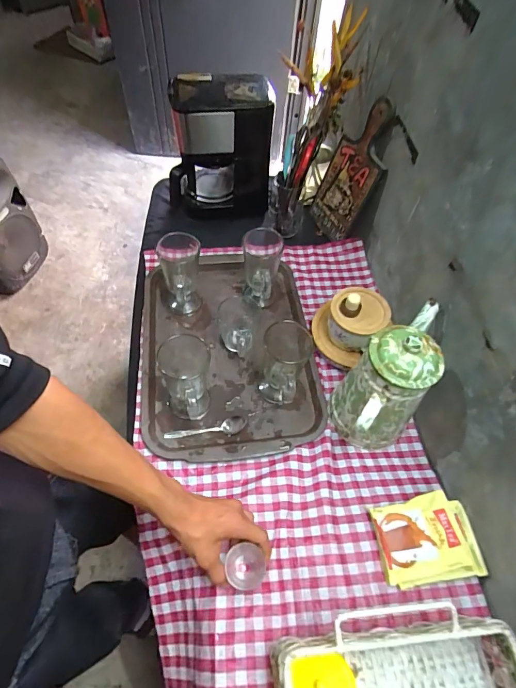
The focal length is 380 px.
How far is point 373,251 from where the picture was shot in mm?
806

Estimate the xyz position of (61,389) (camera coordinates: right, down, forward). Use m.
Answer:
(-0.168, 0.039, 0.324)

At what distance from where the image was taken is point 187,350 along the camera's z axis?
63.7 centimetres

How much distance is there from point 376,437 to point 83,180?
1834mm

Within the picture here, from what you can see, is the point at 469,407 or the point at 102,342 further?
the point at 102,342

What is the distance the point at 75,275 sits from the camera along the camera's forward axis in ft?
5.211

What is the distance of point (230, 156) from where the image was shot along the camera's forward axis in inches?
29.75

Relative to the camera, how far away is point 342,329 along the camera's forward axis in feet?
2.039

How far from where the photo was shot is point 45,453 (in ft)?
1.070

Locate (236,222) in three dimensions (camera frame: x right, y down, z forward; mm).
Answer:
(-50, -276, 861)

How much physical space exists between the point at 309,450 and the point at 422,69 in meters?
0.660

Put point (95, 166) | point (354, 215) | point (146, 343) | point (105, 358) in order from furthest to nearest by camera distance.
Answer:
point (95, 166)
point (105, 358)
point (354, 215)
point (146, 343)

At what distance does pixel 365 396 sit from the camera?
52.6cm

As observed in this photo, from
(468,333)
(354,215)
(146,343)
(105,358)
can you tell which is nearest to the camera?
(468,333)

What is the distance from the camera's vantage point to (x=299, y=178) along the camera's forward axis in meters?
0.732

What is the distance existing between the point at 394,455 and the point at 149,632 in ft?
2.779

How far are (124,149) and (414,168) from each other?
178.4 centimetres

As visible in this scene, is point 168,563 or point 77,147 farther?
point 77,147

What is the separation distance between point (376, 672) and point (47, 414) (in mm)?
462

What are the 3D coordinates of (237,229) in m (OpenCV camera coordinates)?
(-0.047, -0.264, 0.875)

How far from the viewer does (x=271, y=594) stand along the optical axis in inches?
18.51

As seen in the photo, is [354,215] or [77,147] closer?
[354,215]

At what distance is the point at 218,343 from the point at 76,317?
102.0cm
